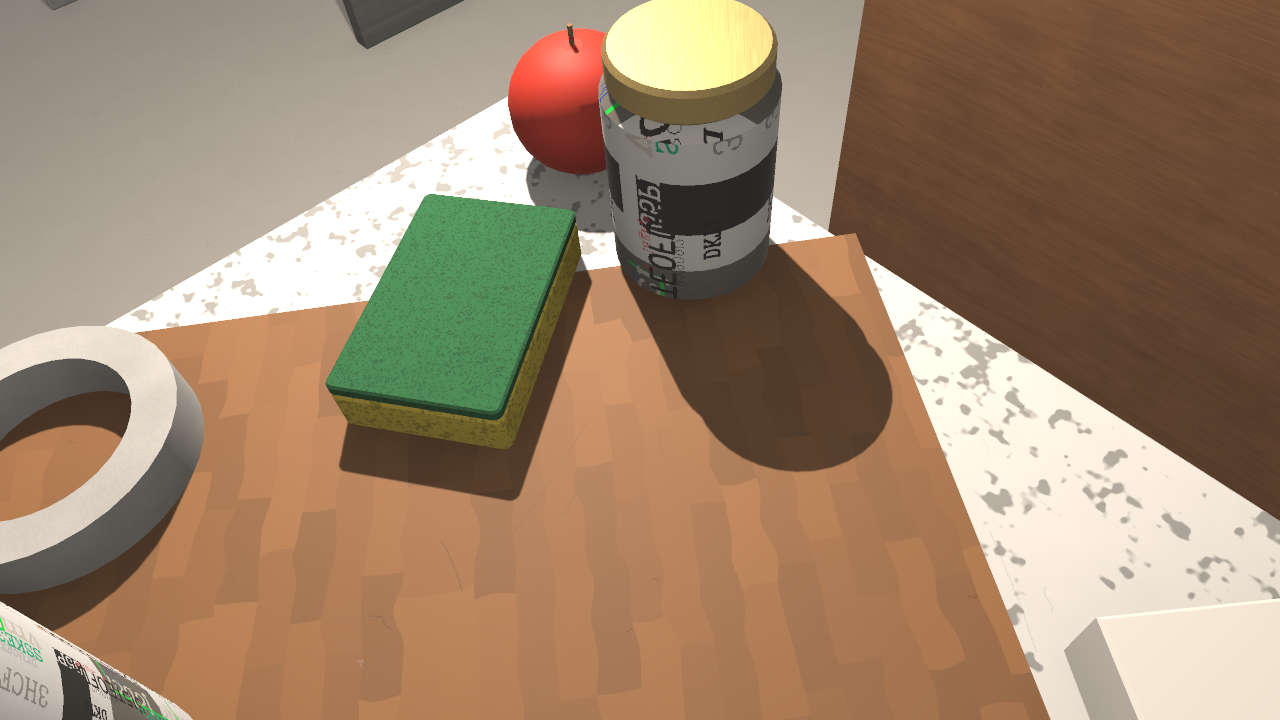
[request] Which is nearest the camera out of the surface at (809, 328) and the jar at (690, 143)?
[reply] the jar at (690, 143)
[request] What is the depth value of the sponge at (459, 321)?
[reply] 361 millimetres
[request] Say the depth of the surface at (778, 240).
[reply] 417 millimetres
